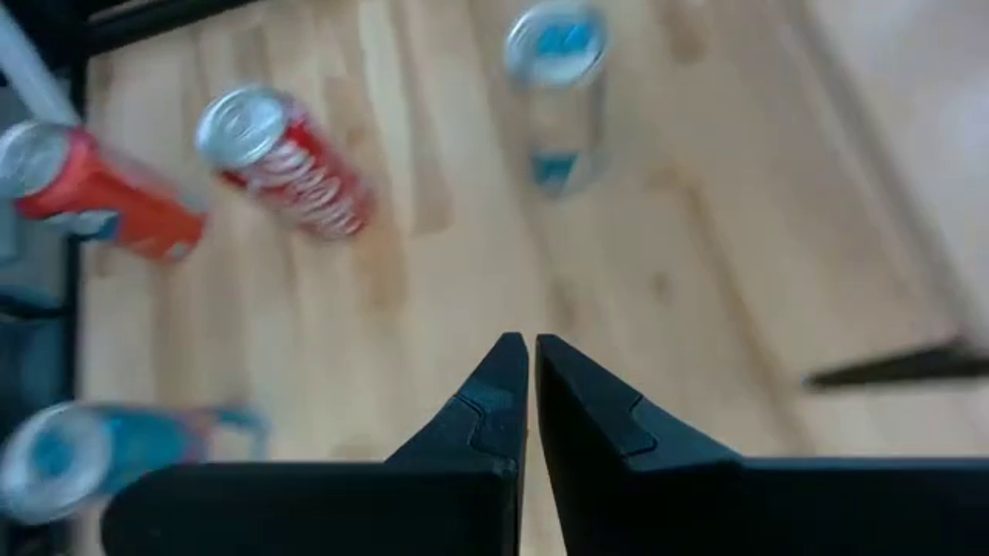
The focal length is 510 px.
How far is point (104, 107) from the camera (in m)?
0.468
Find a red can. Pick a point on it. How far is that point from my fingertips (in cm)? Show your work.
Where the fingertips would meet: pixel (542, 359), depth ~ 10.9 cm
Red can: pixel (263, 144), depth ~ 27.6 cm
Forward = object depth - fingertip depth = 27.6 - 10.9 = 16.7 cm
Right of the fingertips ~ -13.7 cm
Down from the fingertips ~ -9.0 cm
Straight-line distance = sqrt(forward**2 + right**2 + down**2) = sqrt(16.7**2 + (-13.7)**2 + (-9.0)**2) = 23.4 cm
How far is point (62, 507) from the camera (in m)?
0.227
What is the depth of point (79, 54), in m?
0.484
